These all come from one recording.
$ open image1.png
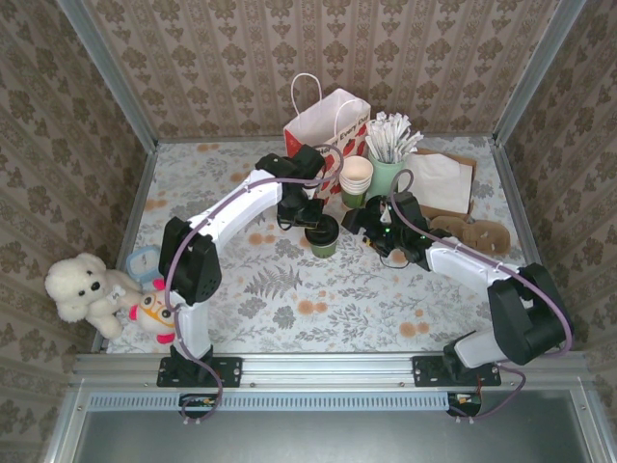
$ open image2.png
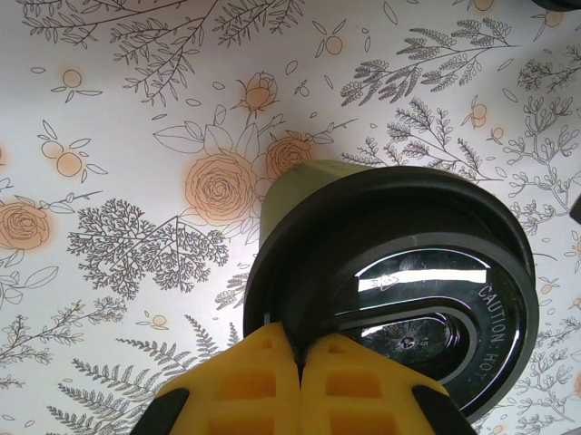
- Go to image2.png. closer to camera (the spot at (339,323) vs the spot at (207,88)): spot at (339,323)
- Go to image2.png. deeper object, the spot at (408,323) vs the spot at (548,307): spot at (548,307)
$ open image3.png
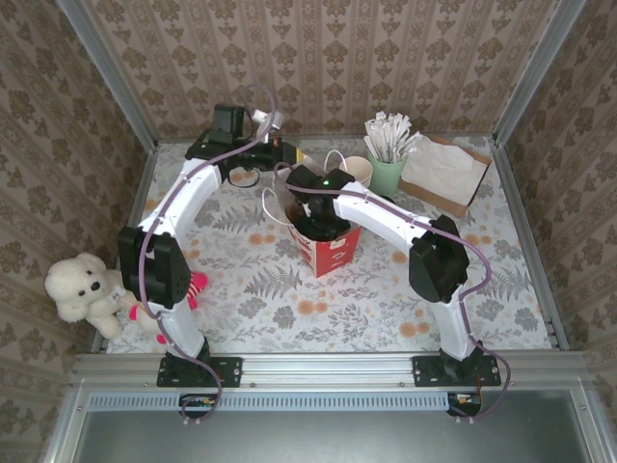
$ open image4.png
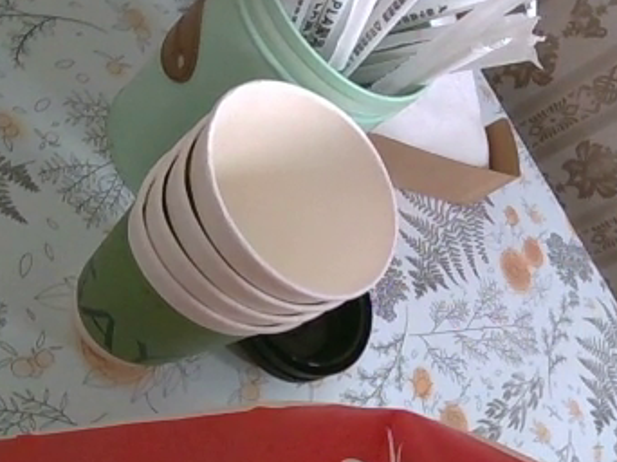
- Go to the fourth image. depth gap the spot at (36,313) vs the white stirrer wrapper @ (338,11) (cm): 6.0
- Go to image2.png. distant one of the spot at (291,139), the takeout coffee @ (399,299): spot at (291,139)
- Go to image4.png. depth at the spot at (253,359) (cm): 39.3
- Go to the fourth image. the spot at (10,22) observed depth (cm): 40.0
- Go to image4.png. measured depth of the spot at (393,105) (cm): 32.2
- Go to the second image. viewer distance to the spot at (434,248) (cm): 8.2
